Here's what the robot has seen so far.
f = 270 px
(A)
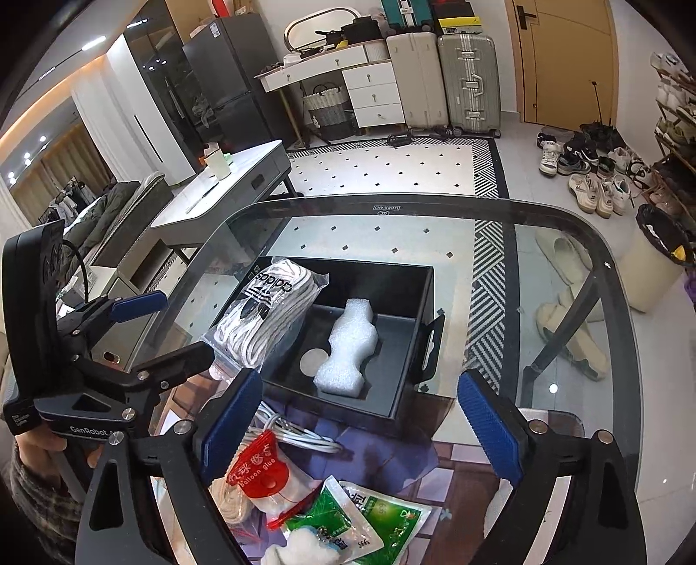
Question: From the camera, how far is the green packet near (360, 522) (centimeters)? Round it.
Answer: 13

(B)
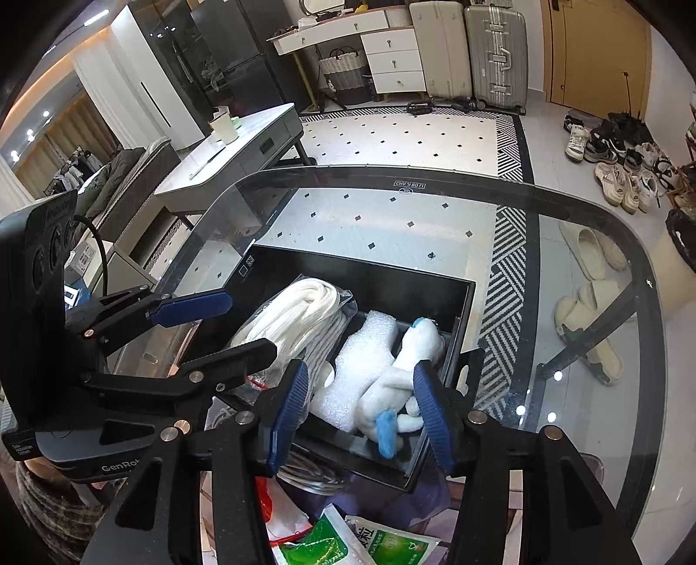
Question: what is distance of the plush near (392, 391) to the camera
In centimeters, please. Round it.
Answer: 16

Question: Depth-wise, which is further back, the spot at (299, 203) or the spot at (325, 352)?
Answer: spot at (299, 203)

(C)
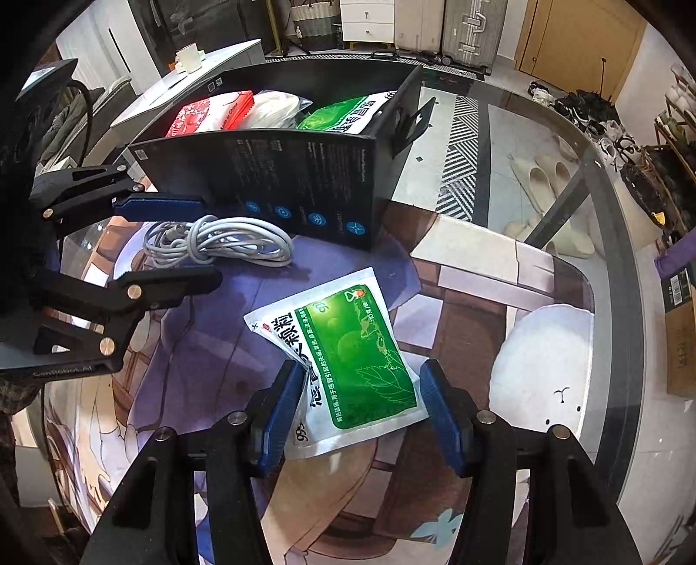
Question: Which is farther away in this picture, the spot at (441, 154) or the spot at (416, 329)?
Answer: spot at (441, 154)

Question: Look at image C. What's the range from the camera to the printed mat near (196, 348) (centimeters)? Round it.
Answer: 13

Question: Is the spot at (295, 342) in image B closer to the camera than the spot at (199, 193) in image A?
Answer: Yes.

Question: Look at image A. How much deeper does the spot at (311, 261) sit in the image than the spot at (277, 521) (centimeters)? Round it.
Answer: 9

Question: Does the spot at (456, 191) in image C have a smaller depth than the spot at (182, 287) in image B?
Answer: No.

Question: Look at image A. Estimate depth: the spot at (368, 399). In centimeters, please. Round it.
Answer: 22

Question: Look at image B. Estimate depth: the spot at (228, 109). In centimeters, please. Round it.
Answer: 175

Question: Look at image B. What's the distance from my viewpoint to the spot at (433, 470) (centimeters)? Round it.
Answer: 15

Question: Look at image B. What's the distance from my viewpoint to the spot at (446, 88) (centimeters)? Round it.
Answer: 119

